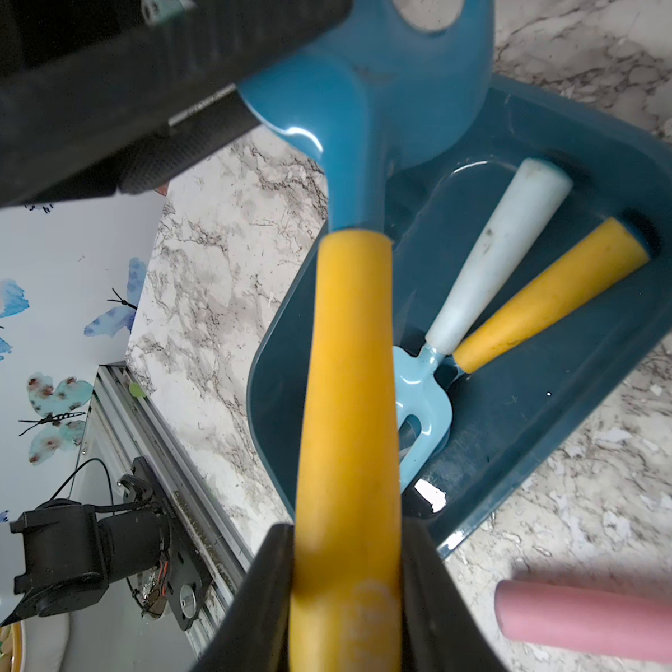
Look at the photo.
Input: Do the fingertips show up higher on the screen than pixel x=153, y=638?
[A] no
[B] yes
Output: [B] yes
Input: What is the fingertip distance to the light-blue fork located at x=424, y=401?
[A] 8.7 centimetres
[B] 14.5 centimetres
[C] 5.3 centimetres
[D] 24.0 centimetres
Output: [B] 14.5 centimetres
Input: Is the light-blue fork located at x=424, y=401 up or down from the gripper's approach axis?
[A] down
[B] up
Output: [A] down
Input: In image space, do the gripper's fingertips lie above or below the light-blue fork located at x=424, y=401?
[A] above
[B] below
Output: [B] below
